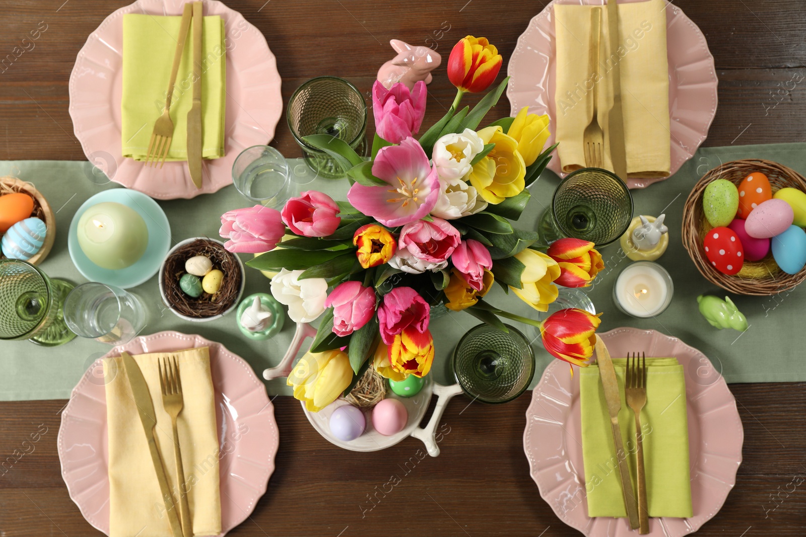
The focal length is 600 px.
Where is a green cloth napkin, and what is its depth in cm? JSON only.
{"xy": [655, 442], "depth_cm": 73.5}
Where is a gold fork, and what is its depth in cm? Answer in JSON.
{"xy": [593, 126], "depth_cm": 75.2}
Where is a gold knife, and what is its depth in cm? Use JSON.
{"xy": [616, 429], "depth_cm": 72.3}
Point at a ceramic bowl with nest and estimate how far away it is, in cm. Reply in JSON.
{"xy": [203, 298], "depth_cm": 74.5}
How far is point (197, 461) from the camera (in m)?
0.74
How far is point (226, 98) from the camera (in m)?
0.79
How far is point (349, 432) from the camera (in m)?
0.71
